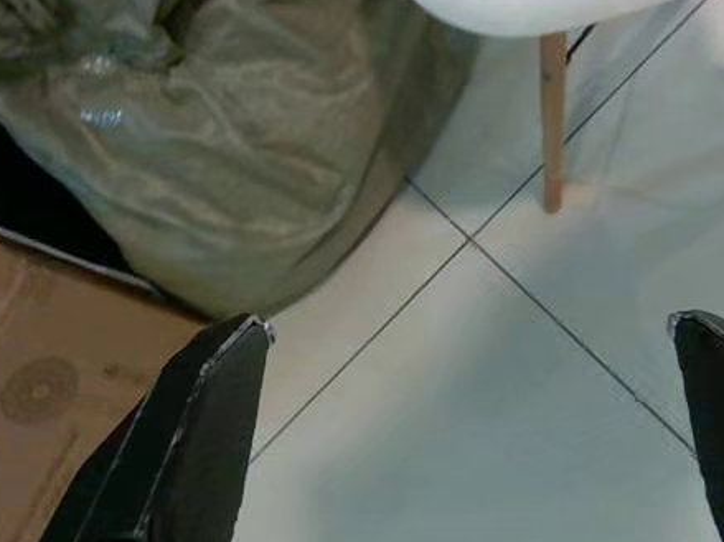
- the surface at (277, 86) observed depth (cm): 69.6
- measured depth of the surface at (615, 104) (cm): 81.6
- the surface at (5, 280) distance from viewpoint (cm): 70.6
- depth to the surface at (517, 27) (cm): 47.0
- lens-to-surface at (154, 170) distance (cm): 77.7
